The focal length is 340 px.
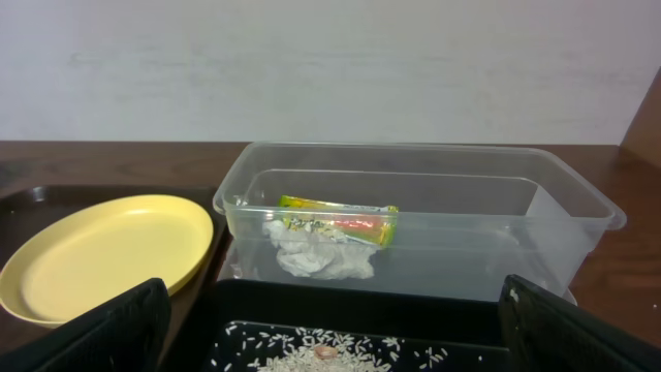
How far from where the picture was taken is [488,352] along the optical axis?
25.9 centimetres

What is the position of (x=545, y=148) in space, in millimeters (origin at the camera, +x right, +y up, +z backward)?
(398, 66, -605)

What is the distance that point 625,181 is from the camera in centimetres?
50.7

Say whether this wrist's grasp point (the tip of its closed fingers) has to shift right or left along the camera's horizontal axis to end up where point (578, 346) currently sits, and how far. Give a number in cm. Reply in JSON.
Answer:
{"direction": "right", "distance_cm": 5.0}

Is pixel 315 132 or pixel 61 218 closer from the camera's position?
pixel 61 218

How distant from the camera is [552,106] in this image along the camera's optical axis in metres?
0.580

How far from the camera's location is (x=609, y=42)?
526mm

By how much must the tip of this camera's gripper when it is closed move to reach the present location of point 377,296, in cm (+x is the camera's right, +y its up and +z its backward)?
(3.9, -5.1, -16.3)

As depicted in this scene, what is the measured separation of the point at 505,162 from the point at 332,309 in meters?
0.237

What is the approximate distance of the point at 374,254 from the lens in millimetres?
285

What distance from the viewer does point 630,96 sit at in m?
0.571

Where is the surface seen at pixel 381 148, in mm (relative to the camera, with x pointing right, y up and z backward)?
(58, 38, -357)

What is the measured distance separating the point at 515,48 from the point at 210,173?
1.715 ft

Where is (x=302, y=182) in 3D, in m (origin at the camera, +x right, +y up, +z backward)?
(-0.028, 0.002, -0.374)

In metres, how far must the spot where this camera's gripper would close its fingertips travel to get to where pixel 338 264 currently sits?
0.200

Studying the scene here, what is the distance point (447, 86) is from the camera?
56.4 cm

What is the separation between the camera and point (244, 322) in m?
0.280

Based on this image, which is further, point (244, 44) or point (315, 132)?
point (315, 132)

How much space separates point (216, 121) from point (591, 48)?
24.96 inches

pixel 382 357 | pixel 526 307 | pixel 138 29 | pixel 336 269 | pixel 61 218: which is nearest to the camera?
pixel 526 307

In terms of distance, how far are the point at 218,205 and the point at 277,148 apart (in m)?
0.101

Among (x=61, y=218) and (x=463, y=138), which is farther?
(x=463, y=138)

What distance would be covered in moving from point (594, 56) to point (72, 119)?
0.899m

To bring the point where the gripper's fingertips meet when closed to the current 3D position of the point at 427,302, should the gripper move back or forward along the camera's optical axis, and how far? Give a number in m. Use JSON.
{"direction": "forward", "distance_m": 0.158}

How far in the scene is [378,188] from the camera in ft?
1.237

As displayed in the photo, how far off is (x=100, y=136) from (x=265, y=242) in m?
0.511

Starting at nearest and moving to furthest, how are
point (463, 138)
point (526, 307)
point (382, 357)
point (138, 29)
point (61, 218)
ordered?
point (526, 307) < point (382, 357) < point (61, 218) < point (138, 29) < point (463, 138)
